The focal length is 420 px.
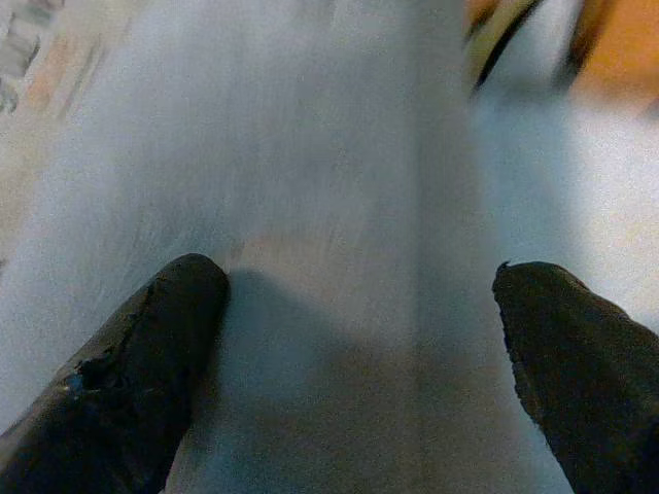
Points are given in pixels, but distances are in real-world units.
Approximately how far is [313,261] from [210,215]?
31mm

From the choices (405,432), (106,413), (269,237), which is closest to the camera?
(106,413)

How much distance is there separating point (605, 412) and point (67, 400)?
78 mm

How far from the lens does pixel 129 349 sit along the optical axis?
0.220 ft

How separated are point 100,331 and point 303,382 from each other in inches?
1.71

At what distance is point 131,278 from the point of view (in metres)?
0.114

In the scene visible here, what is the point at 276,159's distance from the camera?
11.7 centimetres

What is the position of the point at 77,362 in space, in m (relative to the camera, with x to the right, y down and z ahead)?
(-0.039, 0.018, 0.064)

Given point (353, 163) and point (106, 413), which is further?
point (353, 163)

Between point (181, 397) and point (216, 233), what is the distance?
1.69 inches

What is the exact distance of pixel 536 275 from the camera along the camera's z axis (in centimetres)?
9.1

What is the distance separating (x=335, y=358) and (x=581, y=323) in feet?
0.165

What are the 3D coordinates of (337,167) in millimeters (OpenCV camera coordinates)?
(2, -21, 115)

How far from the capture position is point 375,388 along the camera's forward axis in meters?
0.094

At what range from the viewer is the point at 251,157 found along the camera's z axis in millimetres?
118

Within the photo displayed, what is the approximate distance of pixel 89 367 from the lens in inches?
2.47

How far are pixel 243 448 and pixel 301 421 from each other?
1.3 cm

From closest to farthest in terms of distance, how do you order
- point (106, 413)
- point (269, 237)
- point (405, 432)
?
point (106, 413) < point (405, 432) < point (269, 237)

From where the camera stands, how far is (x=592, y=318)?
0.074 metres

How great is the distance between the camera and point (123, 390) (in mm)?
63

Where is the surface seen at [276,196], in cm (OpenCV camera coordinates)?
(-1.4, -1.3, 11.1)

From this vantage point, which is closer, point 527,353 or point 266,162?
point 527,353

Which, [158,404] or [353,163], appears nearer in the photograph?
[158,404]
